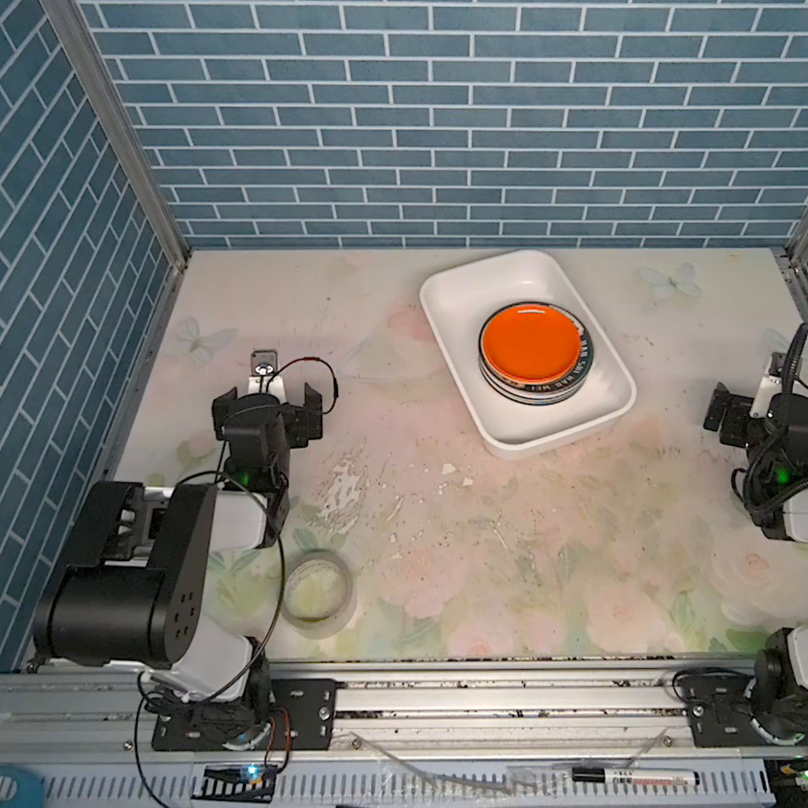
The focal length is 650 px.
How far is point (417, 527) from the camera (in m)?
0.902
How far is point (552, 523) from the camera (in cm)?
90.7
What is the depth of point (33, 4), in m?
0.888
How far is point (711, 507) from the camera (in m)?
0.930
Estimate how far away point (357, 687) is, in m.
0.786
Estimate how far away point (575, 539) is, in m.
0.892
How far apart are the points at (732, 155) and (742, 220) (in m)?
0.171
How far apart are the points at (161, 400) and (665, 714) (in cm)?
84.7
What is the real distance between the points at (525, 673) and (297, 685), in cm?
27.1
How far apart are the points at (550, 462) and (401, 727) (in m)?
0.390
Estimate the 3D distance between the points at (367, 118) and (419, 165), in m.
0.122
